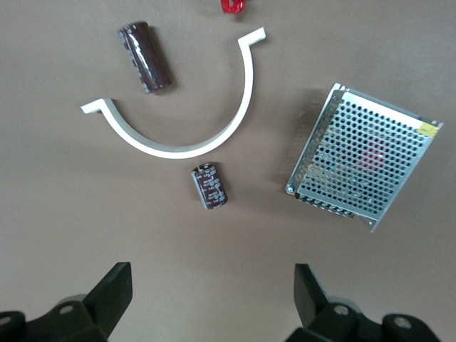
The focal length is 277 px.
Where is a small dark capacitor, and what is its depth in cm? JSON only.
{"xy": [211, 187], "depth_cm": 31.0}
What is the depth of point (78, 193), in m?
0.343
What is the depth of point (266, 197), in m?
0.335
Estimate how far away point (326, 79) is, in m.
0.284
